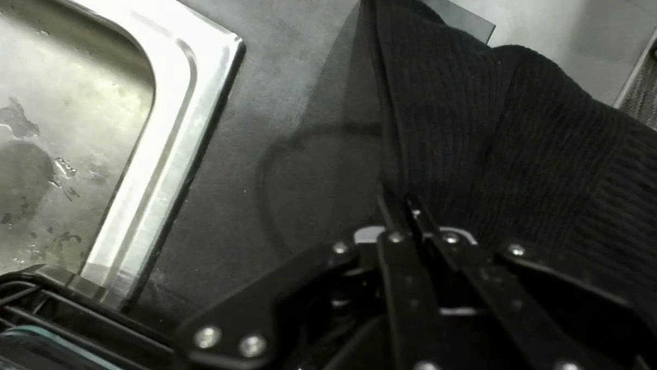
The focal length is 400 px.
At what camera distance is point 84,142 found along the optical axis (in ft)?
1.358

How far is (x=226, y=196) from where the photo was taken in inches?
11.76

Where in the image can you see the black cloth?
(499, 139)

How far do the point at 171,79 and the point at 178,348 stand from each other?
24.6 cm

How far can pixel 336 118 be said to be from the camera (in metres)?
0.293

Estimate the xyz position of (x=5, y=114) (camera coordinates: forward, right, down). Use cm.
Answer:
(41.0, -33.1, -7.2)

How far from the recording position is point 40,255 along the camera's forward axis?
426 millimetres

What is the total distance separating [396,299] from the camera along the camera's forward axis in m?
0.091

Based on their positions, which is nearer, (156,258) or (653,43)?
(156,258)

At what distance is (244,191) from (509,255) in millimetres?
215

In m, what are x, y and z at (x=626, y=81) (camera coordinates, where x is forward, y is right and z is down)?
(1.182, 0.890, -0.308)

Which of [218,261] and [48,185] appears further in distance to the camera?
[48,185]

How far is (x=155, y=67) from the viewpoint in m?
0.284

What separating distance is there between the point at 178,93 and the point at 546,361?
0.910ft

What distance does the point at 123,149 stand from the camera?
0.415 metres

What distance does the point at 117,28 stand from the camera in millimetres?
287

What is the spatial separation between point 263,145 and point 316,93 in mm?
54

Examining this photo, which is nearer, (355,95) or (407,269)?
(407,269)
